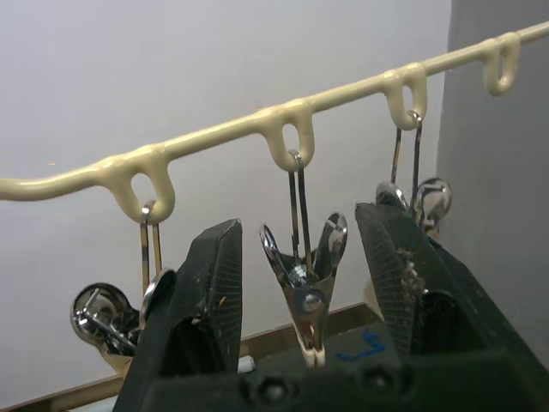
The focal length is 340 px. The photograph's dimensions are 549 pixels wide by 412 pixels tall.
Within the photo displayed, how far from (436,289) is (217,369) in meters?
0.05

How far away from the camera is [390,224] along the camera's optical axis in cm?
8.4

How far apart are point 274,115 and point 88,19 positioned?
27.02 inches

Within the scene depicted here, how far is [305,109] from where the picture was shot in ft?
0.38

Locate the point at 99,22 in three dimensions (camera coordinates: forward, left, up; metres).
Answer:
(0.625, 0.332, 0.335)

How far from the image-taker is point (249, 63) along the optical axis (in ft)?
2.36

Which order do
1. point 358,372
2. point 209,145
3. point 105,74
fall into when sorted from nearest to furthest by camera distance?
1. point 358,372
2. point 209,145
3. point 105,74

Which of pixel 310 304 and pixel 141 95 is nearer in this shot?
pixel 310 304

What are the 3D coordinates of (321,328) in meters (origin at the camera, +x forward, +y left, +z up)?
(0.120, -0.016, -0.045)

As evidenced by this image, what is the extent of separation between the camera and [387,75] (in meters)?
0.13

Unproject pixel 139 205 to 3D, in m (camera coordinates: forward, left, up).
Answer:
(0.115, 0.047, -0.001)

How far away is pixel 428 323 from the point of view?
0.07 m

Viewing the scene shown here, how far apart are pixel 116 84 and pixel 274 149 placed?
26.44 inches

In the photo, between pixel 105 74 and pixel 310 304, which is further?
pixel 105 74

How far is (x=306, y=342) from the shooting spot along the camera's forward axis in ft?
0.40

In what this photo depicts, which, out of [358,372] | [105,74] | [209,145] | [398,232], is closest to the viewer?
[358,372]

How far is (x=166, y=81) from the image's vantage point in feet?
2.27

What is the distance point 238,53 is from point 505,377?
0.75 metres

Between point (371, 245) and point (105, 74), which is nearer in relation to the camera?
point (371, 245)

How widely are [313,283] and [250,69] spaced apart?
0.69m

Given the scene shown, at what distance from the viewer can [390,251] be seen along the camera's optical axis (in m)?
0.08

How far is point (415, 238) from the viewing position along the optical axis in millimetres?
77

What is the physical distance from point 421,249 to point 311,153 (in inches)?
2.41
